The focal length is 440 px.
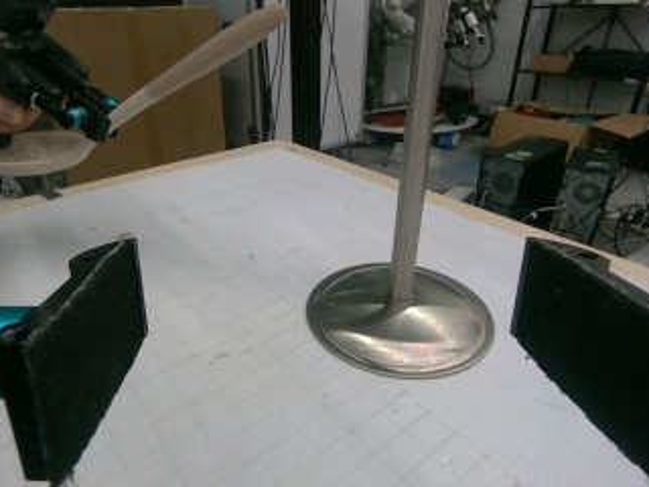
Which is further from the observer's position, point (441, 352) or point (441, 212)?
point (441, 212)

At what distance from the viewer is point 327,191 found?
0.600 m

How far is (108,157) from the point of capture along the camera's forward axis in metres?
1.934

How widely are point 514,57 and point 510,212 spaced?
1.993m

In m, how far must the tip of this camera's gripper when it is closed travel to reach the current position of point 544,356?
0.053

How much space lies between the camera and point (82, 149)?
14.87 inches

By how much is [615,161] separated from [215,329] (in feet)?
5.742

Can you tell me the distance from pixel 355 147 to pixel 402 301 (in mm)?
2697

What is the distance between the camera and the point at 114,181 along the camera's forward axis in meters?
0.635

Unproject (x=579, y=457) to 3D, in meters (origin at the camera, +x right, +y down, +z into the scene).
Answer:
(0.140, 0.119, 0.258)

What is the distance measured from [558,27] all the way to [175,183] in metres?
3.208

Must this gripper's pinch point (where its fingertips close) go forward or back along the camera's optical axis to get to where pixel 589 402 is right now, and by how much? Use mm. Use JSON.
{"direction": "back", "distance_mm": 33}

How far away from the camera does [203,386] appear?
292 millimetres

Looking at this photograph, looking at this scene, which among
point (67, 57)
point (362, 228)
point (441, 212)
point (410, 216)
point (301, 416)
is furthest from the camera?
point (441, 212)

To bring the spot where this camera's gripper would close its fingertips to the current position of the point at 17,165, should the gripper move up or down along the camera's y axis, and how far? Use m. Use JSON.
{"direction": "up", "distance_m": 0.075}

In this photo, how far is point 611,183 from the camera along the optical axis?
156.9cm

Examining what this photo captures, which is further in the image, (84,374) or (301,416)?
(301,416)

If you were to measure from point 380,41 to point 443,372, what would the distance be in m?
3.294

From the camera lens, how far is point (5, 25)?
321 mm

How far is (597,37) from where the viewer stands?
287.2 cm

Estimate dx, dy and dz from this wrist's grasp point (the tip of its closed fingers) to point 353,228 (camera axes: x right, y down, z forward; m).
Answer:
(0.034, -0.023, 0.393)

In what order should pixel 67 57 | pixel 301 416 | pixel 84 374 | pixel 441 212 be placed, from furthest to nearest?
pixel 441 212, pixel 67 57, pixel 301 416, pixel 84 374

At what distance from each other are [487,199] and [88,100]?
1620 mm

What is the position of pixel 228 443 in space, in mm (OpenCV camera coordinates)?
(-57, 118, 255)

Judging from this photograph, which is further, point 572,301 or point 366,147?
point 366,147

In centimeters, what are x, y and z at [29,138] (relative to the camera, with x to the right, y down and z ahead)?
(-28.4, -10.1, 39.8)

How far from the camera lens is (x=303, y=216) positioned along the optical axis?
534mm
